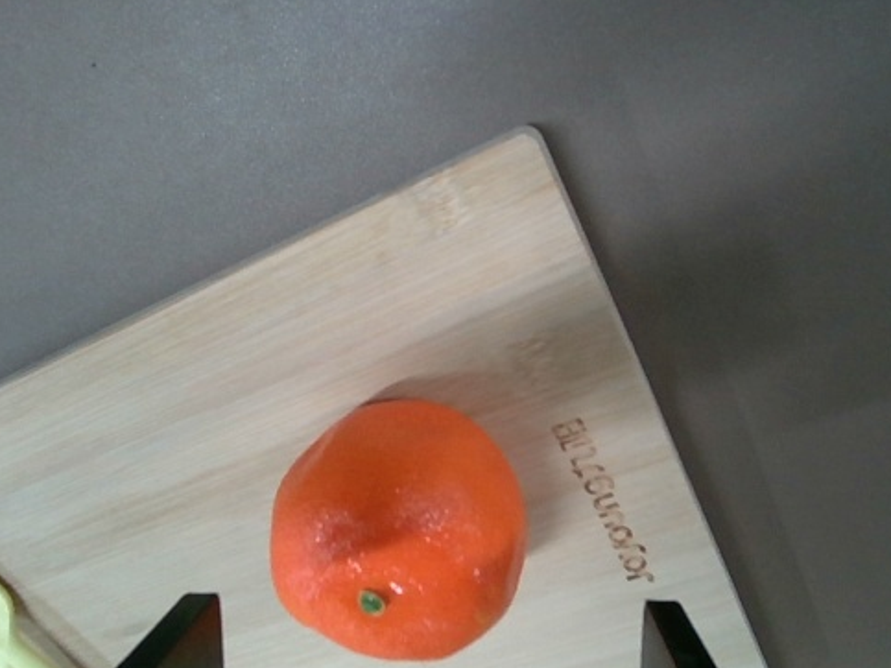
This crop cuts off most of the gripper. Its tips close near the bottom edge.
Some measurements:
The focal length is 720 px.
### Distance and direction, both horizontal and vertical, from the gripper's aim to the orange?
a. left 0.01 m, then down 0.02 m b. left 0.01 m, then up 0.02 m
b. left 0.01 m, then up 0.02 m

